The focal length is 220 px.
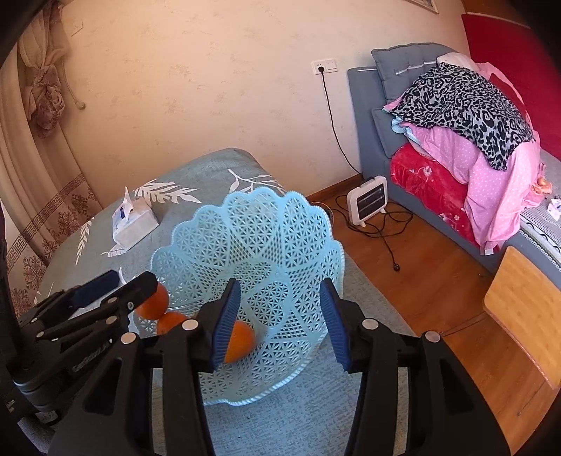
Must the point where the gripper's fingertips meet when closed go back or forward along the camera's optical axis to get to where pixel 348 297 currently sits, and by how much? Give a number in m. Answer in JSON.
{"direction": "forward", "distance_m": 0.057}

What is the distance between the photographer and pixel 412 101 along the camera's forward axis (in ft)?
3.025

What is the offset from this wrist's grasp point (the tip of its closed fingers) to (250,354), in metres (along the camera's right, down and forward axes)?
(-0.025, 0.073, 0.038)

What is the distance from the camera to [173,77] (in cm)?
79.5

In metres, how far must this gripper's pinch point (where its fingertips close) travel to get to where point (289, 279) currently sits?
0.086

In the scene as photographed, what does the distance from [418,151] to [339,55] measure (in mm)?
778

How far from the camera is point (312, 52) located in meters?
0.950

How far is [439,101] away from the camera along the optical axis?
2.577ft

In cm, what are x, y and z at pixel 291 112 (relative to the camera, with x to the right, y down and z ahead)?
(8.1, -69.2, 113.7)

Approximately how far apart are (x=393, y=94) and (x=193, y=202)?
1.366 metres

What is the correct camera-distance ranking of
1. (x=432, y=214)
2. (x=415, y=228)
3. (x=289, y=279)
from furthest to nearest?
1. (x=415, y=228)
2. (x=432, y=214)
3. (x=289, y=279)

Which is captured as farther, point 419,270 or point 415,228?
point 415,228

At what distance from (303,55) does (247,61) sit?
347 mm

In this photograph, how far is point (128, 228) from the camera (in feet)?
1.106

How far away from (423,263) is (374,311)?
1.051 metres

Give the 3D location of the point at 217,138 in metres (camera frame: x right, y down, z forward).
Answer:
(-0.326, -0.499, 1.071)

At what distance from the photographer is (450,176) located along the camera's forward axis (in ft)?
2.689

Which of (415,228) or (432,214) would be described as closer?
(432,214)

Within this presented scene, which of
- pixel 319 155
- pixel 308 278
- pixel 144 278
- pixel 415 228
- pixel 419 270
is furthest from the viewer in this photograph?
pixel 319 155

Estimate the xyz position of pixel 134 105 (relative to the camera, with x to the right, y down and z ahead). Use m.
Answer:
(-0.734, -0.643, 0.786)

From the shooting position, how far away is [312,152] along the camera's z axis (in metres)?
1.328

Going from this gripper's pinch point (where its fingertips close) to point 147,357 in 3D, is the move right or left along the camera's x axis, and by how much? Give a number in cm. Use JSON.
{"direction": "left", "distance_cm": 4.9}

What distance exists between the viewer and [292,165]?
1.326m

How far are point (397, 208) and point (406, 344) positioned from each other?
1440 millimetres

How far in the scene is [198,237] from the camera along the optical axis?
0.845ft

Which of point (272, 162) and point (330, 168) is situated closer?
point (272, 162)

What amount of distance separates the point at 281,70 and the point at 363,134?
0.693m
